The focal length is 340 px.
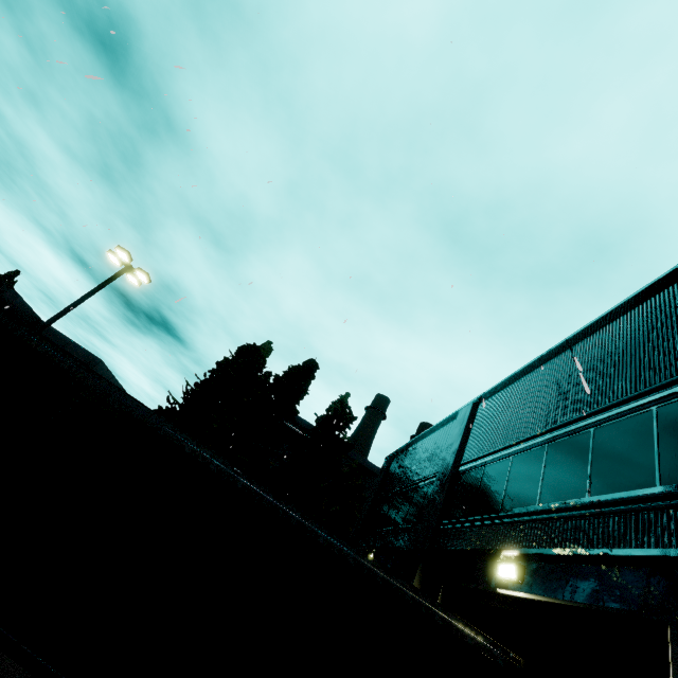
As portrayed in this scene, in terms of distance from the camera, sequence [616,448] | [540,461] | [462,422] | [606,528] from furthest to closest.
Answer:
[462,422] > [540,461] > [616,448] > [606,528]

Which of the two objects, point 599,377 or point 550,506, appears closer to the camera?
point 550,506

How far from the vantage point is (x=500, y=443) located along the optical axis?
884 cm

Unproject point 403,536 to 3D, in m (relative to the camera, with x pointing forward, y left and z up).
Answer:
(11.25, -2.13, -6.56)

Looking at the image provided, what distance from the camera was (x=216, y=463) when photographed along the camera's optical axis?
4.72 metres

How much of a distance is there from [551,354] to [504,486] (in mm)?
3543

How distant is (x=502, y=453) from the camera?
845 centimetres

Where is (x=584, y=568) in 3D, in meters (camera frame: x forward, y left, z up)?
(4.79, -3.47, -3.24)

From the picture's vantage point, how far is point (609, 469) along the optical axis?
548 cm

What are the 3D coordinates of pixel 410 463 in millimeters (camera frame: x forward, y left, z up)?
(14992, -3162, -5505)

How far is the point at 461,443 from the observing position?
421 inches

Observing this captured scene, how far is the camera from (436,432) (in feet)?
46.0

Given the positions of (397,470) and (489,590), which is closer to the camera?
(489,590)

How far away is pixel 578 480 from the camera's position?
594 cm

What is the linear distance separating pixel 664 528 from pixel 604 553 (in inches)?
29.7

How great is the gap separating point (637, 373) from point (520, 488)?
322cm

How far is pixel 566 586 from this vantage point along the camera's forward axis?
489 centimetres

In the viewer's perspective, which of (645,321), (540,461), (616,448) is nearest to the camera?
(616,448)

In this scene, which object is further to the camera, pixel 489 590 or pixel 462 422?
pixel 462 422

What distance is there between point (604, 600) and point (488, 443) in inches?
204

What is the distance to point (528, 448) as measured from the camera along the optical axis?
7715 millimetres

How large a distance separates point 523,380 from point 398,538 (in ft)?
22.0

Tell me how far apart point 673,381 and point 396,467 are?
42.7 ft
